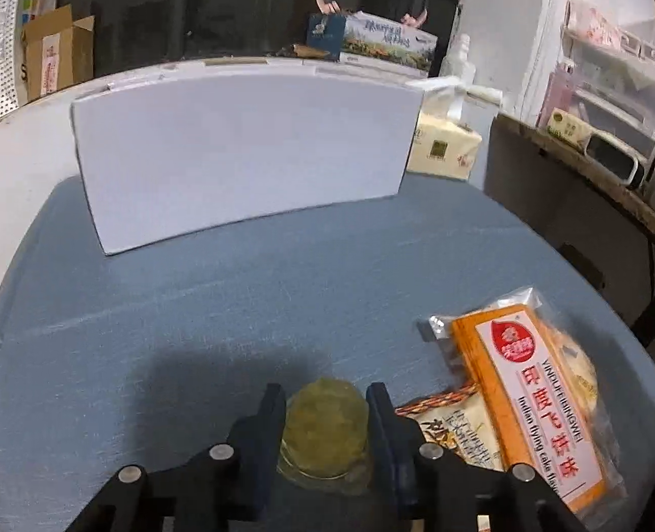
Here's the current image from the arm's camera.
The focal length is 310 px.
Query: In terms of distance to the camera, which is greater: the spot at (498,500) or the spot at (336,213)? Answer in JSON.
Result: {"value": "spot at (336,213)"}
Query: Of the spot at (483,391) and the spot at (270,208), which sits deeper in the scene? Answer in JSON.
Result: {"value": "spot at (270,208)"}
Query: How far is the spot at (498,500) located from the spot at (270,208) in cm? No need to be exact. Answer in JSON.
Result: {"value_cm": 25}
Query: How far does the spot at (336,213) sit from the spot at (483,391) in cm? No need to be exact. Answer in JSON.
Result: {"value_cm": 19}
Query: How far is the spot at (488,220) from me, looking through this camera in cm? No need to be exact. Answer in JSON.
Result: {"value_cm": 33}
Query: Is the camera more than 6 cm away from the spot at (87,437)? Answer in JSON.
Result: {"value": true}
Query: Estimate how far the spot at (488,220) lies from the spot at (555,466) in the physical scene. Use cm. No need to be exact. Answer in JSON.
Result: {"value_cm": 29}
